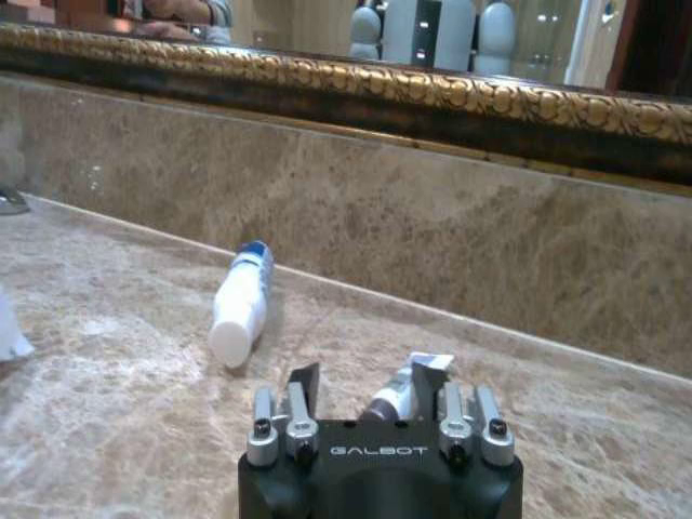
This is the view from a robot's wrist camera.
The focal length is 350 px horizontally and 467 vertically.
When the spot at pixel (534, 377) and the spot at pixel (282, 201) are compared by camera distance, the farther is the spot at pixel (282, 201).
The spot at pixel (37, 469) lies at roughly 16 centimeters from the camera.
The nearer to the camera, of the spot at pixel (486, 360) and the spot at pixel (226, 476), is the spot at pixel (226, 476).
